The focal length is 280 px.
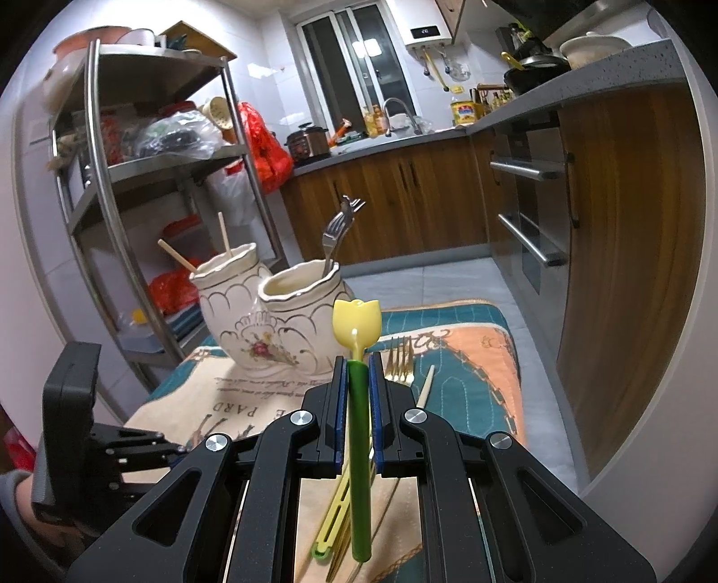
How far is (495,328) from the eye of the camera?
252 millimetres

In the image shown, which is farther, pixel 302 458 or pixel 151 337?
pixel 151 337

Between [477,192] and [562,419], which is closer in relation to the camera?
[562,419]

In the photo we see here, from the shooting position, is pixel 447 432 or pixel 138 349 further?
pixel 138 349

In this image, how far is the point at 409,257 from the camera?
1668 mm

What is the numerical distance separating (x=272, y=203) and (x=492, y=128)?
1.272 metres

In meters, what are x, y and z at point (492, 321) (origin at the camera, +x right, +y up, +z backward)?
(0.136, -0.026, -0.262)

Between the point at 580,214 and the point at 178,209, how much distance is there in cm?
123.8

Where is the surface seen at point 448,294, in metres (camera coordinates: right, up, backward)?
(0.434, 0.010, -1.321)

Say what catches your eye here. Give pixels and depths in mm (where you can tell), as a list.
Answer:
- holder (278, 323): 229 mm
- green-handled tulip spoon (358, 323): 133 mm
- metal shelf rack (108, 180)

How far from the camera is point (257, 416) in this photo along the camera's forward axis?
23.1 cm

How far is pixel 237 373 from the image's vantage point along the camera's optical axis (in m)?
0.301

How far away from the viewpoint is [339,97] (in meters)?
1.803

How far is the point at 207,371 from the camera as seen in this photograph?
31.9 cm

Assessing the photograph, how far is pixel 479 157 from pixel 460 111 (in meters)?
0.476

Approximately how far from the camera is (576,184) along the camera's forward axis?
14.30 inches

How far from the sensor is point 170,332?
1.603 feet

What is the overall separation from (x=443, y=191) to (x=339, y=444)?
1561 millimetres
